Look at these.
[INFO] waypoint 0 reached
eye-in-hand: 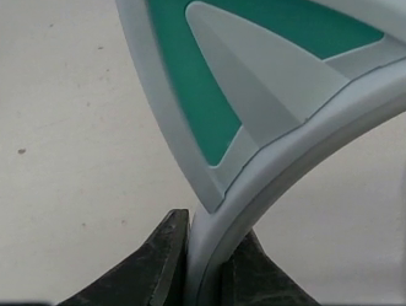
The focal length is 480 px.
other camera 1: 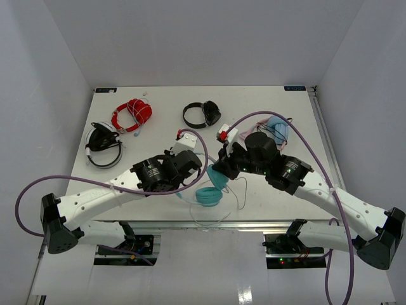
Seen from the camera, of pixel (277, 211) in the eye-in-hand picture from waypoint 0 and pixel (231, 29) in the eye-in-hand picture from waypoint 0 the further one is pixel (277, 211) in the eye-in-hand picture from waypoint 0.
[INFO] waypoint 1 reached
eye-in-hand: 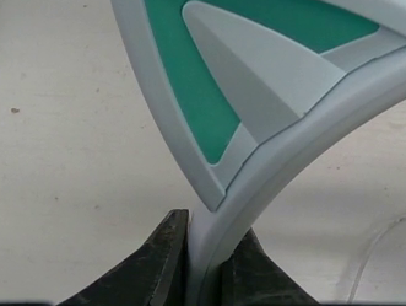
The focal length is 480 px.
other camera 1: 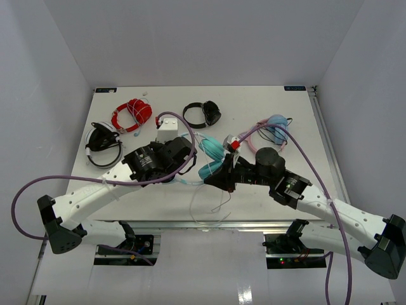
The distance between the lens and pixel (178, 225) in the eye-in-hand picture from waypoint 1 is 12.9 cm.
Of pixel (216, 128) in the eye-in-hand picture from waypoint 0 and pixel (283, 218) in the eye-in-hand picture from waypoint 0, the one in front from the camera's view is pixel (216, 128) in the eye-in-hand picture from waypoint 0.
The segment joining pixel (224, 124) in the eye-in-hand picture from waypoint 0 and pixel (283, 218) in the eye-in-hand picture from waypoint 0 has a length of 24.9 cm.
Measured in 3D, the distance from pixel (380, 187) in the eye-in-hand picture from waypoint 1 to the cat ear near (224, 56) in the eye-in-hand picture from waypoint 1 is 31.0 cm.
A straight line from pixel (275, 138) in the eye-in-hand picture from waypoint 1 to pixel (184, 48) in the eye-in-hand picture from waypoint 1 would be 2.2 cm long.
